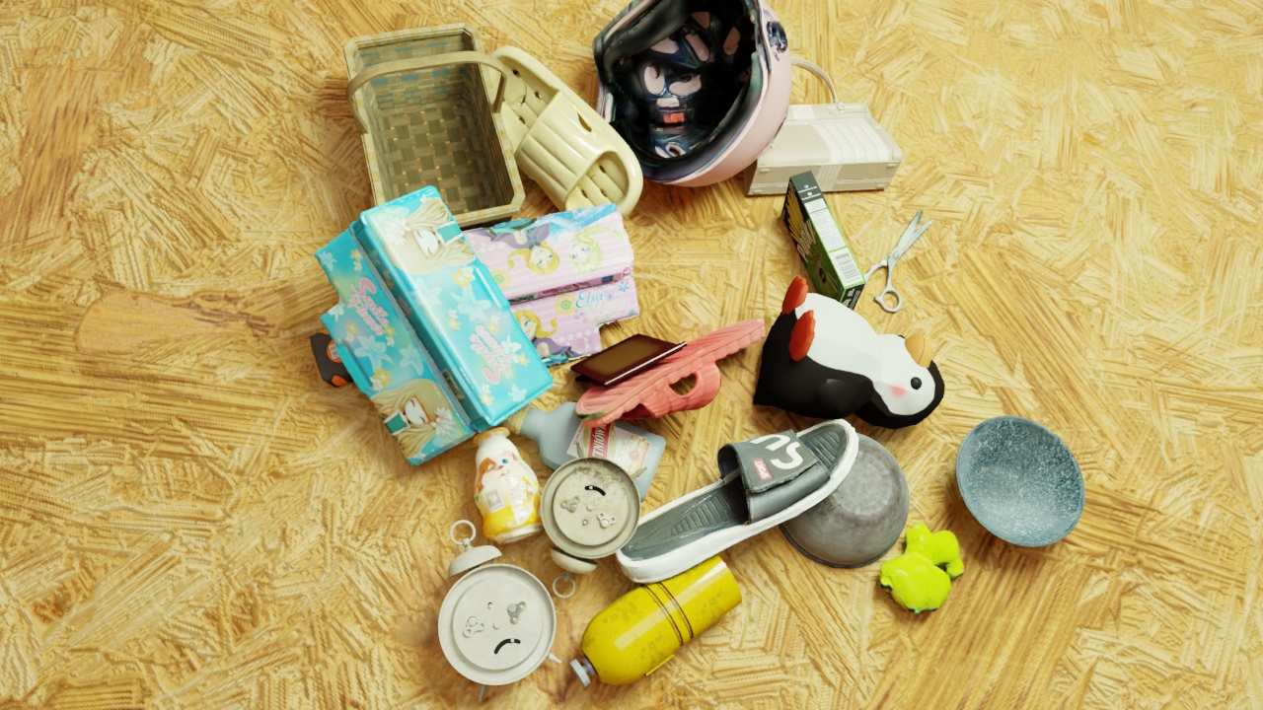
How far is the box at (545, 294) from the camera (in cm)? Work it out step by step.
Opposite edges: (473, 248), (622, 217)
Physical size ≈ 15.8 cm
Size in pixels = √((622 - 473)² + (248 - 217)²) = 152 px
Focal length ≈ 910 px
Distance = focal length · physical size / size in pixels = 910 · 15.8 / 152 = 94.6 cm
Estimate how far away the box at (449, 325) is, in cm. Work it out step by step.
Opposite edges: (354, 221), (488, 429)
Physical size ≈ 23.2 cm
Size in pixels = √((488 - 354)² + (429 - 221)²) = 247 px
Distance = focal length · physical size / size in pixels = 910 · 23.2 / 247 = 85.5 cm
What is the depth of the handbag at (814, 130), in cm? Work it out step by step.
Opposite edges: (757, 157), (902, 156)
Physical size ≈ 17.7 cm
Size in pixels = √((902 - 757)² + (157 - 156)²) = 145 px
Distance = focal length · physical size / size in pixels = 910 · 17.7 / 145 = 111.1 cm
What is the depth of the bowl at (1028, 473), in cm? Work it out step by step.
Opposite edges: (1020, 417), (1020, 546)
Physical size ≈ 13.4 cm
Size in pixels = 546 - 417 = 129 px
Distance = focal length · physical size / size in pixels = 910 · 13.4 / 129 = 94.5 cm
